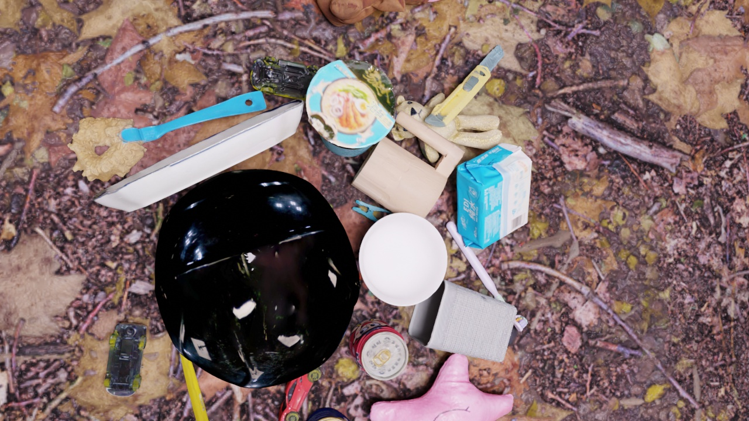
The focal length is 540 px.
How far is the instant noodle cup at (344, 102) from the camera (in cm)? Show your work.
Opposite edges: (351, 60), (351, 157)
Actual size: about 12.5 cm
Size in pixels = 157 - 60 = 97 px
Depth = focal length * actual size / size in pixels = 540 * 12.5 / 97 = 69.6 cm
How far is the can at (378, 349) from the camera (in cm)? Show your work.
Opposite edges: (357, 324), (400, 373)
Actual size: about 8.6 cm
Size in pixels = sqrt((400 - 357)^2 + (373 - 324)^2) = 65 px
Depth = focal length * actual size / size in pixels = 540 * 8.6 / 65 = 71.4 cm
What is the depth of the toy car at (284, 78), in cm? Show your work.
Opposite edges: (250, 71), (309, 84)
Actual size: about 8.1 cm
Size in pixels = sqrt((309 - 250)^2 + (84 - 71)^2) = 60 px
Depth = focal length * actual size / size in pixels = 540 * 8.1 / 60 = 72.9 cm
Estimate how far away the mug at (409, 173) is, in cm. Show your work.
Opposite edges: (434, 131), (383, 207)
Actual size: about 12.2 cm
Size in pixels = sqrt((434 - 383)^2 + (207 - 131)^2) = 92 px
Depth = focal length * actual size / size in pixels = 540 * 12.2 / 92 = 71.6 cm
